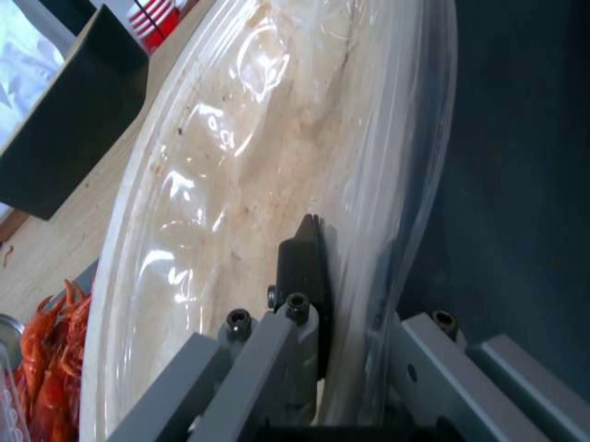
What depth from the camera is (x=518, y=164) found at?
0.118 m

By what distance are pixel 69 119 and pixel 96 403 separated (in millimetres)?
329

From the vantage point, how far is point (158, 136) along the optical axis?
0.156 metres

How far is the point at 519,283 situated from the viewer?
10.5 centimetres

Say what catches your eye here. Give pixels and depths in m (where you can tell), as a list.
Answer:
- light-wood desk (68, 227): 0.378 m
- black box (68, 129): 0.356 m
- dark grey mat (522, 153): 0.119 m
- beige round bowl (257, 185)

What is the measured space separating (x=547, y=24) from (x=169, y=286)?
198mm

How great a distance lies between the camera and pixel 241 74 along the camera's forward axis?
0.546 feet

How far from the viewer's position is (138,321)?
13.8 cm

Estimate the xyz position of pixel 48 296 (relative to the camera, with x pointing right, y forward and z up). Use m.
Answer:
(-0.286, 0.341, -0.064)

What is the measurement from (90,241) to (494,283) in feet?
1.223

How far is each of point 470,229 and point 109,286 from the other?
0.523 feet

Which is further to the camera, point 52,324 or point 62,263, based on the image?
point 62,263

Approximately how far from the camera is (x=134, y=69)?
1.237ft

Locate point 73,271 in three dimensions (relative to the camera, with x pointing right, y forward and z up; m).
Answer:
(-0.246, 0.327, -0.040)

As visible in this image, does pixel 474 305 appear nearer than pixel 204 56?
Yes

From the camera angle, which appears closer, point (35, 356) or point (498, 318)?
point (498, 318)

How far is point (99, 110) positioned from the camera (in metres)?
0.355

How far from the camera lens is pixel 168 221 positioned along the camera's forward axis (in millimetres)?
154
